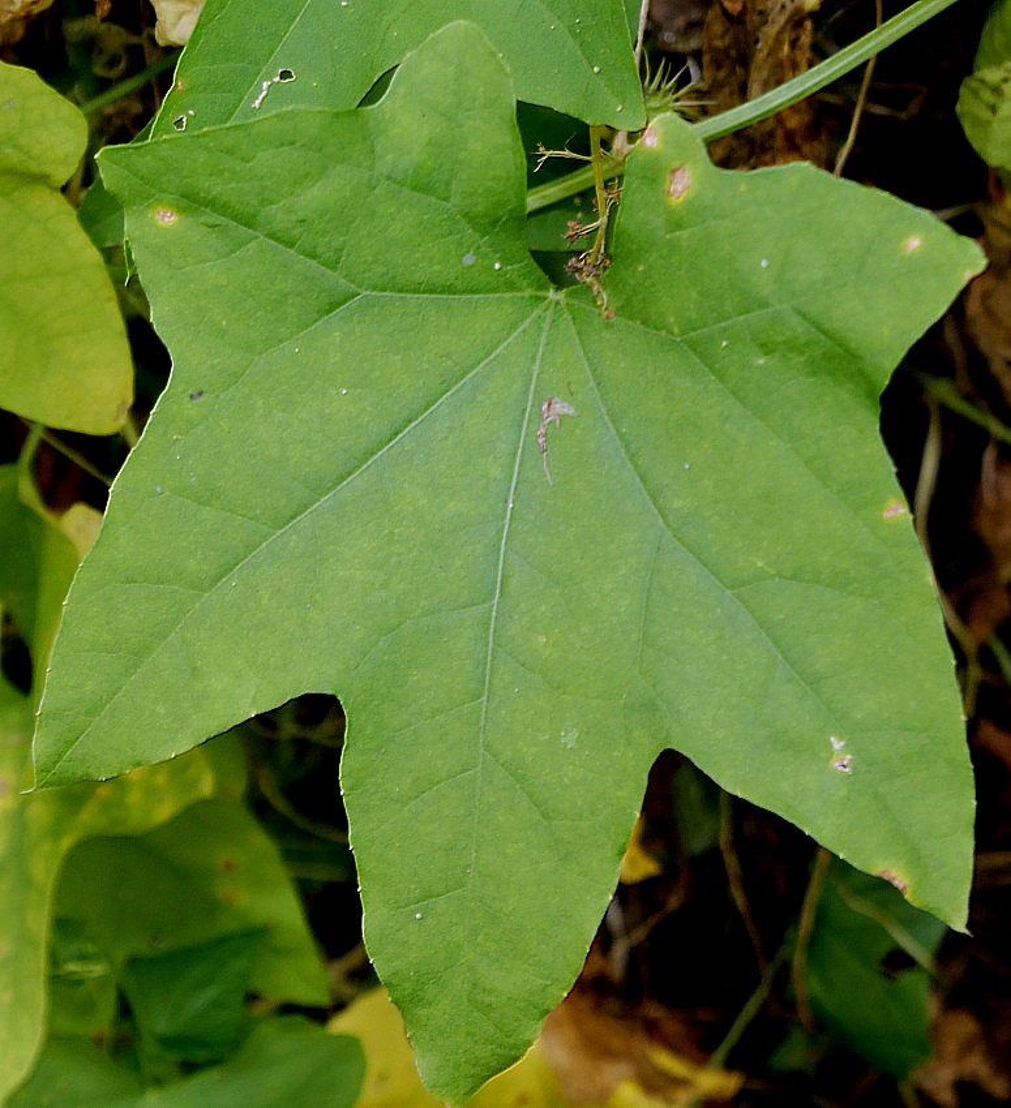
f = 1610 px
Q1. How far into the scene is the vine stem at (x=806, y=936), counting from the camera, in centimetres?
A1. around 23.4 centimetres

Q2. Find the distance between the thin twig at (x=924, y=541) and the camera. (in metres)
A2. around 0.209 metres

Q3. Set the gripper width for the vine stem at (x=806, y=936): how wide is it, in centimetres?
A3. around 0.2 centimetres

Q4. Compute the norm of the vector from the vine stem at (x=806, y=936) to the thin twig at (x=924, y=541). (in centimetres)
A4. around 6.3 centimetres

